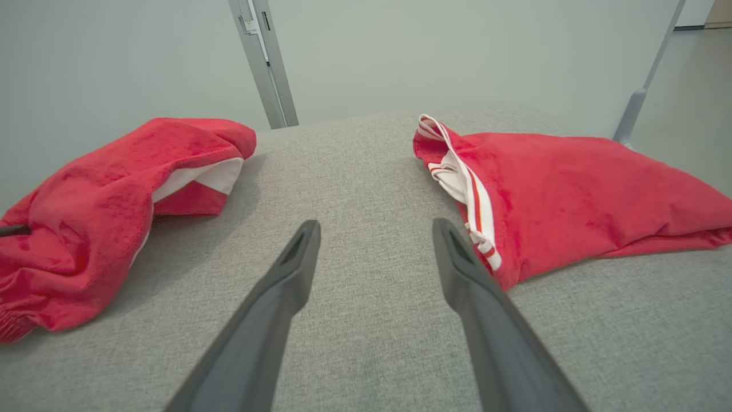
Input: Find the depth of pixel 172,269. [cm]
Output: around 21.2 cm
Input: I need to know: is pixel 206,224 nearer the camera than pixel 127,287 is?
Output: no
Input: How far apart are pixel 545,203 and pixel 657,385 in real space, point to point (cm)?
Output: around 11.6 cm
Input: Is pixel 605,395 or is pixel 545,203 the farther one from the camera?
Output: pixel 545,203
